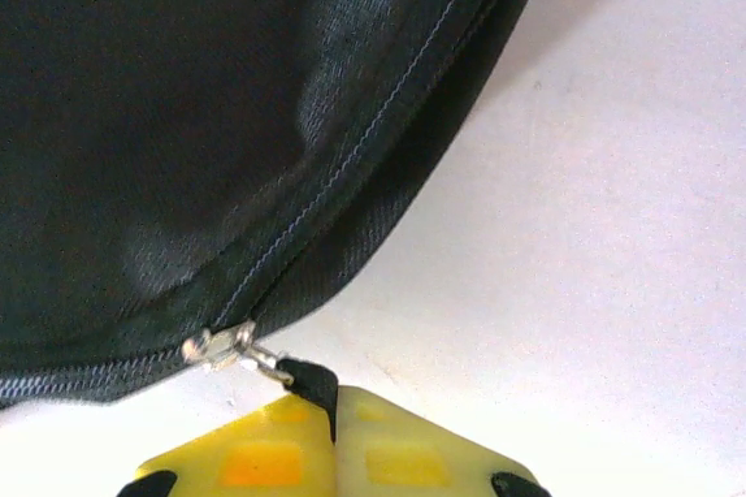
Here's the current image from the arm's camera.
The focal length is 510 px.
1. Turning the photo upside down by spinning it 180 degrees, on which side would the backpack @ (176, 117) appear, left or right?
Right.
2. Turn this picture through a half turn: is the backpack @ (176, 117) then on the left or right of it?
Right.
